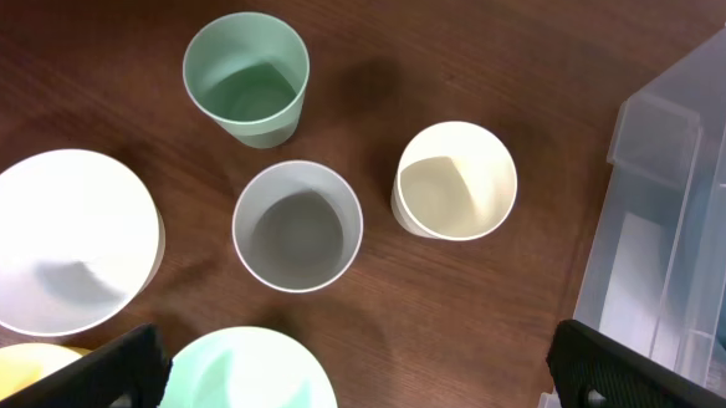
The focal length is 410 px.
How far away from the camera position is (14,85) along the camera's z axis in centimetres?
31.8

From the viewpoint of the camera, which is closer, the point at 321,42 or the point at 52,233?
the point at 52,233

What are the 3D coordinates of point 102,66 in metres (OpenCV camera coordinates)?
(-0.215, -0.113, 0.328)

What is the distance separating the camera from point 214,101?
0.965 feet

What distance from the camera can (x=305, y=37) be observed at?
351 mm

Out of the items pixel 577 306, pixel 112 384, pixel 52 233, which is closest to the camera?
pixel 112 384

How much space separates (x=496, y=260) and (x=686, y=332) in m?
0.142

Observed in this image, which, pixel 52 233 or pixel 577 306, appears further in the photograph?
pixel 577 306

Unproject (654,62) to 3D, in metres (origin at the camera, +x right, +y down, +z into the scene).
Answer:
(0.280, -0.136, 0.383)

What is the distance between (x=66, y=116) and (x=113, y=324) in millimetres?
169

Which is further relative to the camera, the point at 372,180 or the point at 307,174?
the point at 372,180

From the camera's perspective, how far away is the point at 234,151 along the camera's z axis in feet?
1.073

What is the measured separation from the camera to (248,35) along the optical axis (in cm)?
27.3

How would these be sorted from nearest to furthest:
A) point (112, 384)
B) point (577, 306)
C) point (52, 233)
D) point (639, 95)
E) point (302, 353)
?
point (112, 384), point (302, 353), point (52, 233), point (577, 306), point (639, 95)

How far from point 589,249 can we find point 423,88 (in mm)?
198

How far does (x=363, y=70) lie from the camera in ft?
1.153

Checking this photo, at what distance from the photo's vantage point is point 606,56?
0.379m

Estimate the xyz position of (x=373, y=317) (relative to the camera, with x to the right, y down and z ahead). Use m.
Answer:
(0.008, 0.088, 0.315)

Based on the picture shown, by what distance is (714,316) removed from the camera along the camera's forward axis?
0.201m

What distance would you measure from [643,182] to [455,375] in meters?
0.238

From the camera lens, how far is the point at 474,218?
0.977 ft

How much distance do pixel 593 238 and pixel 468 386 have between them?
16.5 cm

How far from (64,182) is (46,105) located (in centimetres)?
8.1
